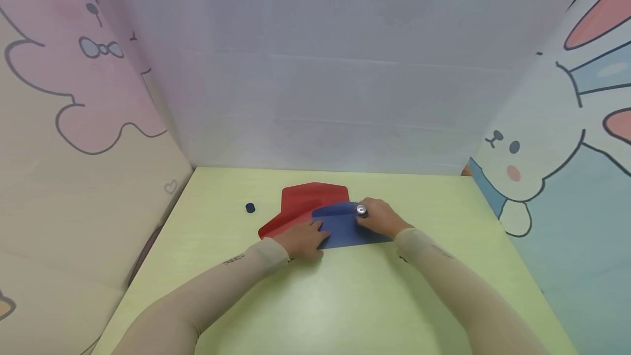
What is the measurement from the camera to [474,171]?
0.801 m

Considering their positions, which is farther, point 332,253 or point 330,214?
point 330,214

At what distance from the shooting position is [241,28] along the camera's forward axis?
557 millimetres

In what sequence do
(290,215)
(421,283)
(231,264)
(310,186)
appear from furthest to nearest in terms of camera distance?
1. (310,186)
2. (290,215)
3. (421,283)
4. (231,264)

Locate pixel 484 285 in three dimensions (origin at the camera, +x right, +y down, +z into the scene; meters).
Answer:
(0.281, 0.201, 0.394)

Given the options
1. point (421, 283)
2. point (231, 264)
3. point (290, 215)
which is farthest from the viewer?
point (290, 215)

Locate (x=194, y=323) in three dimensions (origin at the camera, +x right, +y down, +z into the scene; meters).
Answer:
(-0.180, 0.240, 0.347)

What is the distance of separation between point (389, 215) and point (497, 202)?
1.261 ft

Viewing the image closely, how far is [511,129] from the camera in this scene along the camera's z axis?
2.265ft

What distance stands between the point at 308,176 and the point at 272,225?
0.228 metres

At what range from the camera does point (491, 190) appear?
2.372 feet

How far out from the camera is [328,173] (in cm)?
82.6

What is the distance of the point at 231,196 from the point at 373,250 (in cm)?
46.3

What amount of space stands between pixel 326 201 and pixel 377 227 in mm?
202

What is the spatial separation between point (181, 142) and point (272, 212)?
15.44 inches

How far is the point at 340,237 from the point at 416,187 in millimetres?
363

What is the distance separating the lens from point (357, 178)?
836 millimetres

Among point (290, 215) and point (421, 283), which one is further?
point (290, 215)

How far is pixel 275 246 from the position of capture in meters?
0.490

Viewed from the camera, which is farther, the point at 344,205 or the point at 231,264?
the point at 344,205

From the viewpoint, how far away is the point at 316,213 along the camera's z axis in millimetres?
708

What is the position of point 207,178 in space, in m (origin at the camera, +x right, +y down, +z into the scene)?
(-0.371, 0.005, 0.799)

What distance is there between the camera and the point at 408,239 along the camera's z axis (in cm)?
51.8
